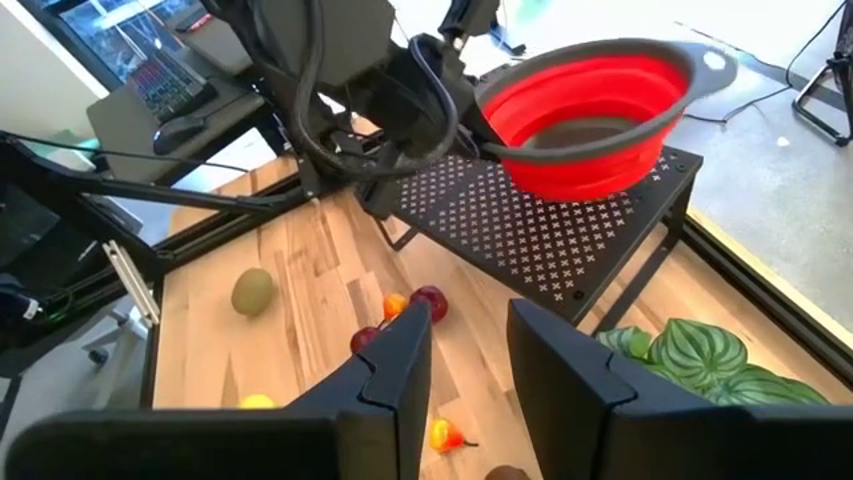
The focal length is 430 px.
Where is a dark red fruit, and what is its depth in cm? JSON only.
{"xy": [440, 304], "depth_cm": 52.5}
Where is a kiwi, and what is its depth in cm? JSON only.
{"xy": [253, 292], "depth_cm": 63.0}
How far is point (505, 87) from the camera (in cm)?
44.4
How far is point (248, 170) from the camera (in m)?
0.91
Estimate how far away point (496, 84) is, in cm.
44.2
